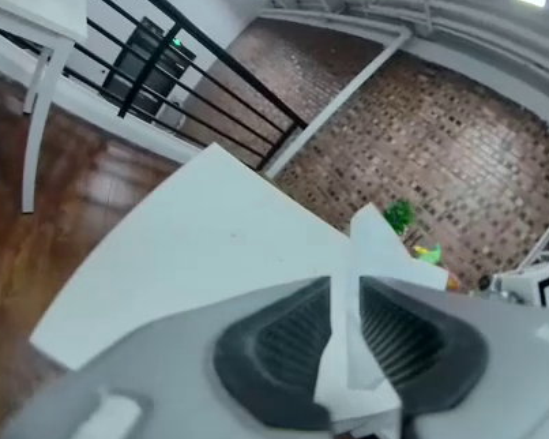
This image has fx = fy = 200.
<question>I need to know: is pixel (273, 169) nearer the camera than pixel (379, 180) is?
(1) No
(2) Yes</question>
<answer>(1)</answer>
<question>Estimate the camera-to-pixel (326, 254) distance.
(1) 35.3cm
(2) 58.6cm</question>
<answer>(2)</answer>
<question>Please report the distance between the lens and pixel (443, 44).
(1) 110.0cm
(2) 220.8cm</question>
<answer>(1)</answer>
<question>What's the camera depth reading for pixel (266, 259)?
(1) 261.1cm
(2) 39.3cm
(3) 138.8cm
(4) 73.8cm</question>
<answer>(2)</answer>
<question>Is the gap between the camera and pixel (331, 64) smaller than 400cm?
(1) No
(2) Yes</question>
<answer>(2)</answer>
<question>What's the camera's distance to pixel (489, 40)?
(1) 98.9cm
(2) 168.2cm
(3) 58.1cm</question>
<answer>(3)</answer>
